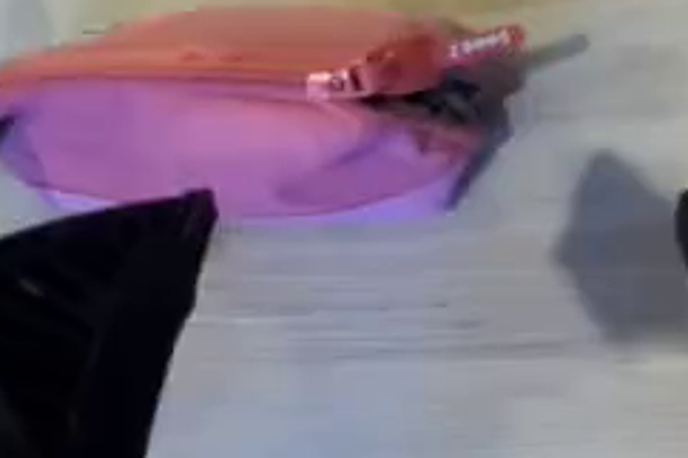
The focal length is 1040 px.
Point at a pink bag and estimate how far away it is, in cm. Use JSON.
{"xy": [319, 112], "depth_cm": 35.3}
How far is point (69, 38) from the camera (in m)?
0.493
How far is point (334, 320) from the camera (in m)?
0.432
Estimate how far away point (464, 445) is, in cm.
40.7
